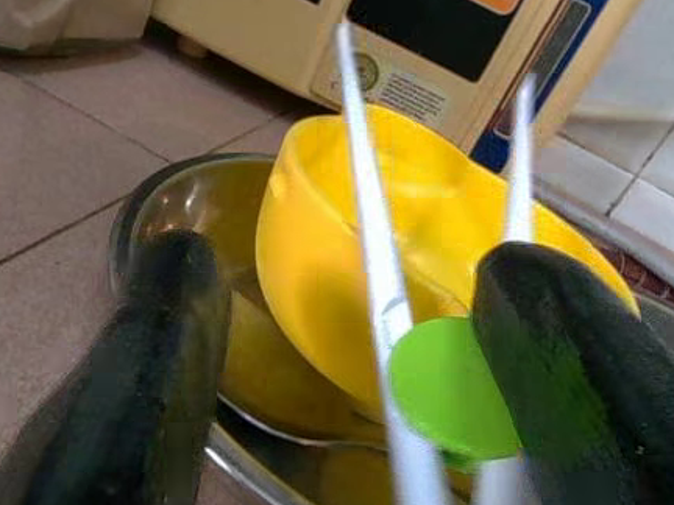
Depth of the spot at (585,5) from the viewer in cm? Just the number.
27.5

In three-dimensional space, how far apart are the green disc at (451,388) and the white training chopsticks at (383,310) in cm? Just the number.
3.7

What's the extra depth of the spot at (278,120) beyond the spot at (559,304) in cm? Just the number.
24.6

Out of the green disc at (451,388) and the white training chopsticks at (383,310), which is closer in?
green disc

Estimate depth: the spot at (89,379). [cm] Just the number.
6.7

